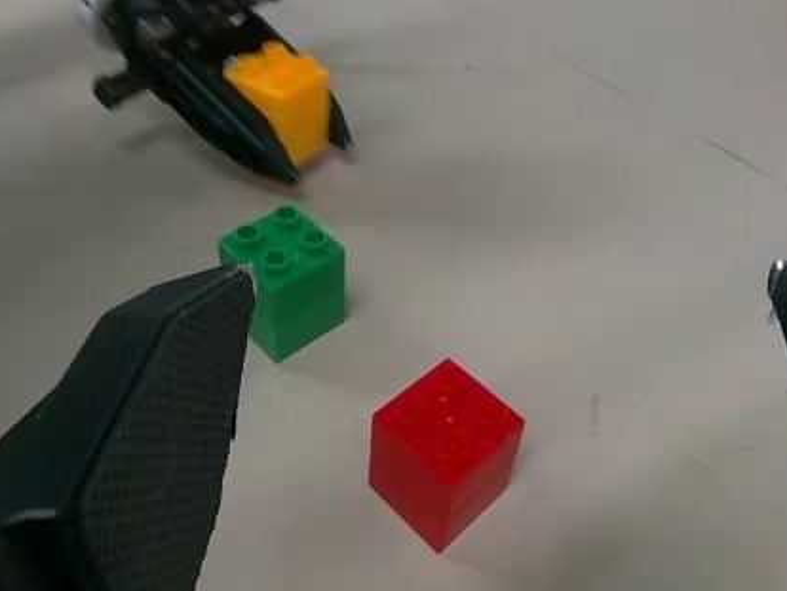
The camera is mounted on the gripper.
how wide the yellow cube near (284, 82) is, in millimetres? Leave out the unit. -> 29
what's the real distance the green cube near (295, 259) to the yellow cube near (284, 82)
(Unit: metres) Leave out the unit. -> 0.082
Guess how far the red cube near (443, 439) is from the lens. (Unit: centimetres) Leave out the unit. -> 19.6
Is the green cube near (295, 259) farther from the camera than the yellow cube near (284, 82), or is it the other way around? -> yellow cube
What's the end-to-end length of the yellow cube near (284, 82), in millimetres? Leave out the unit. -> 45
